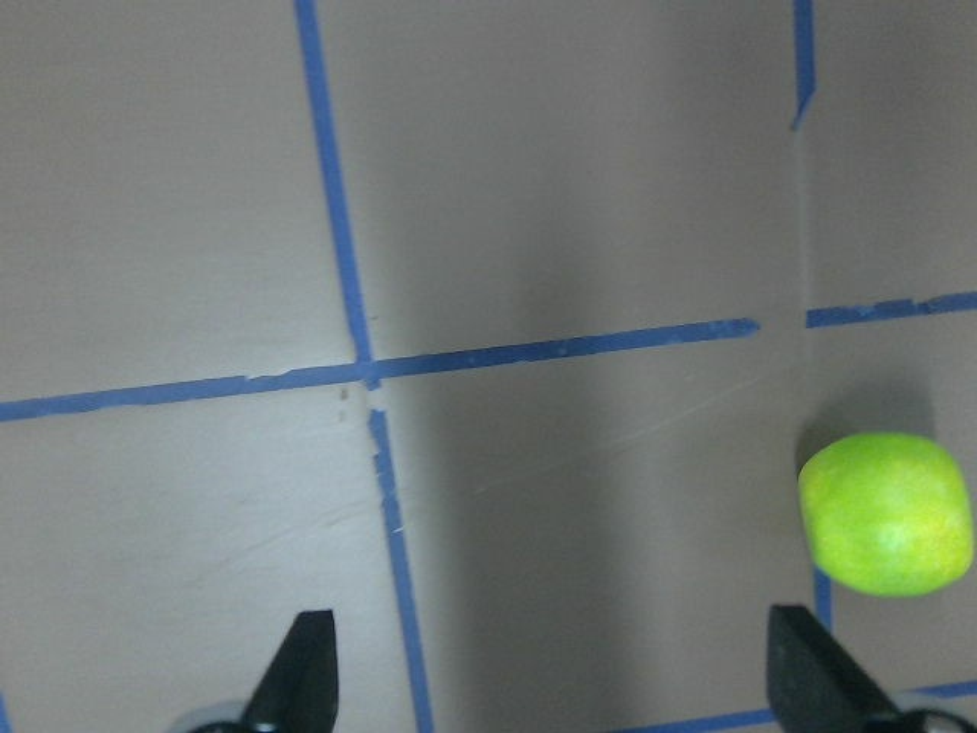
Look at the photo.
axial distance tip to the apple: 175 mm
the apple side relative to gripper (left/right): right
